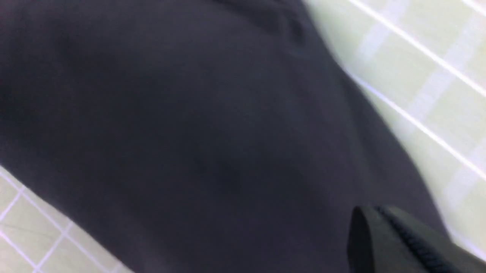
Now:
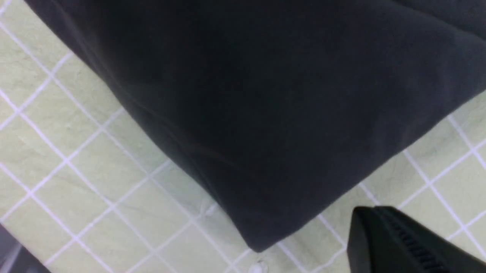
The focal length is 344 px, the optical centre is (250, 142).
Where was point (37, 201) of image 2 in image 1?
out of view
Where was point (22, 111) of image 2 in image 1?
out of view
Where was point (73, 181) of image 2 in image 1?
out of view
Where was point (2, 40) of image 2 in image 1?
out of view
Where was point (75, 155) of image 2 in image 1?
out of view
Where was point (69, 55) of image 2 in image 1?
out of view
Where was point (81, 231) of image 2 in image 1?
out of view
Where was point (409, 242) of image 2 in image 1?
on the gripper
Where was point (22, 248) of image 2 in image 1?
out of view
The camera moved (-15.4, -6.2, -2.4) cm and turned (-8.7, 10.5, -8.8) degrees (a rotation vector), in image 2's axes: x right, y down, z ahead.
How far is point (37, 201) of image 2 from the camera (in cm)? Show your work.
Same point in image 1: out of view, so can't triangulate
Depth ~ 26.2 cm
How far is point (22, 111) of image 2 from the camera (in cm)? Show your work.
Same point in image 1: out of view, so can't triangulate
Depth ~ 24.6 cm
